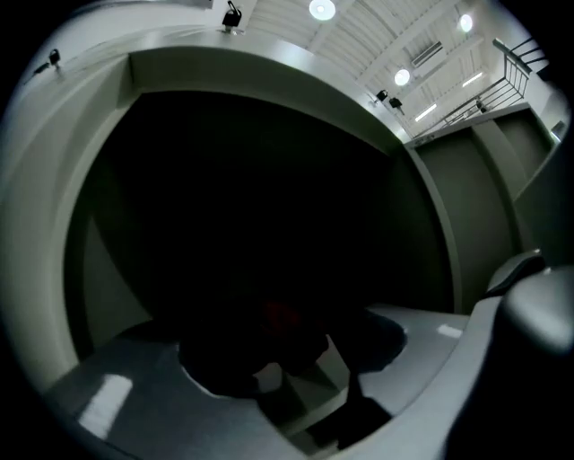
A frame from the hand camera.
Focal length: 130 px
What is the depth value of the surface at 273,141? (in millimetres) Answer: About 101 millimeters
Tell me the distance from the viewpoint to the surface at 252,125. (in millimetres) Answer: About 81 millimeters
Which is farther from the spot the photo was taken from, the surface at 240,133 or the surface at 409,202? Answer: The surface at 409,202
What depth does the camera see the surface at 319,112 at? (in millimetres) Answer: About 78 millimeters
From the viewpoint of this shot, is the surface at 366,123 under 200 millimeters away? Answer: Yes
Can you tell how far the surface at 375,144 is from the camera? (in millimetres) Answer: About 111 millimeters
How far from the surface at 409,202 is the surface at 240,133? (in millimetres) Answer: About 182 millimeters
